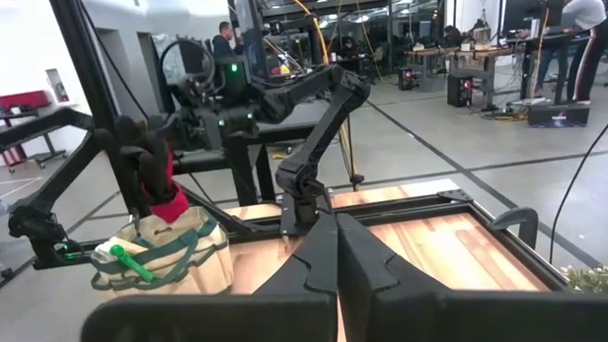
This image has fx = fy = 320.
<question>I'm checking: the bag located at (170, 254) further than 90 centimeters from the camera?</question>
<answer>nope</answer>
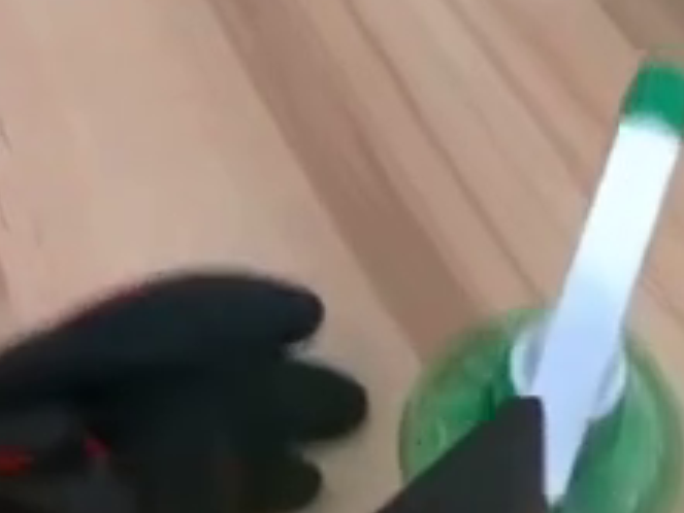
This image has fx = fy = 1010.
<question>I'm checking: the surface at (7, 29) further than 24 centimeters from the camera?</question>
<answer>yep</answer>
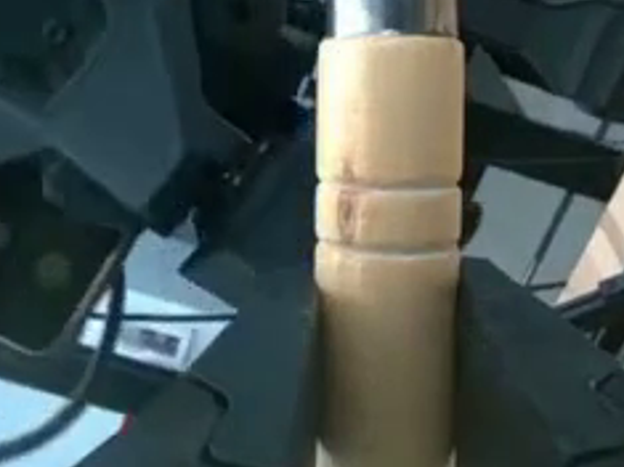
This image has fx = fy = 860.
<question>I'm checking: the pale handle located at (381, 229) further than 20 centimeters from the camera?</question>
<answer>nope</answer>
